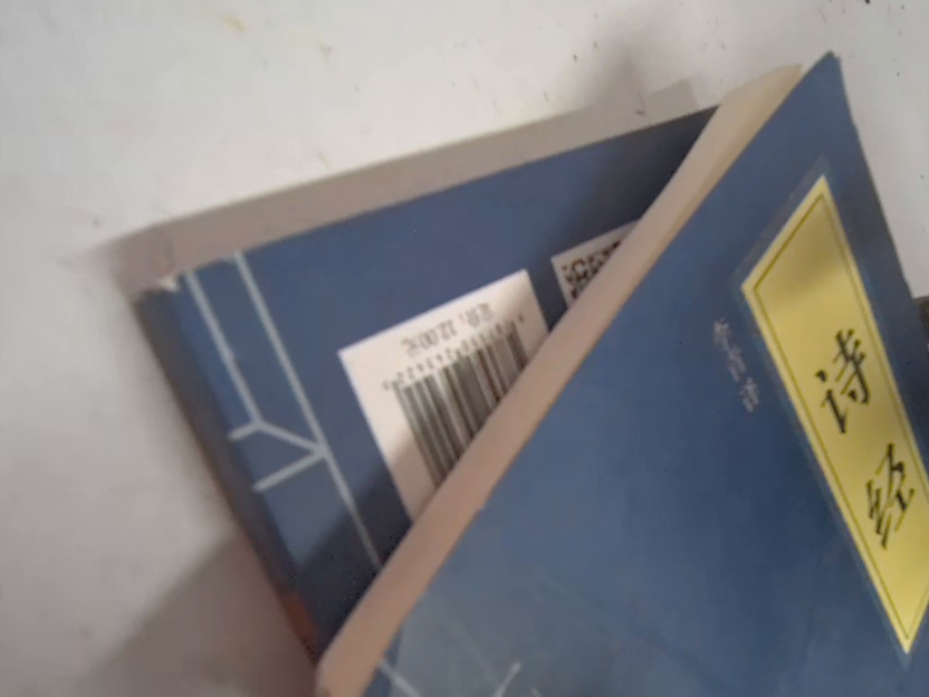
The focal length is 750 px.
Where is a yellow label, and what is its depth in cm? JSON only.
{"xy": [805, 293], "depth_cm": 14.2}
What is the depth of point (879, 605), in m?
0.153
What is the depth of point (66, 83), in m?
0.084
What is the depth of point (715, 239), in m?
0.124
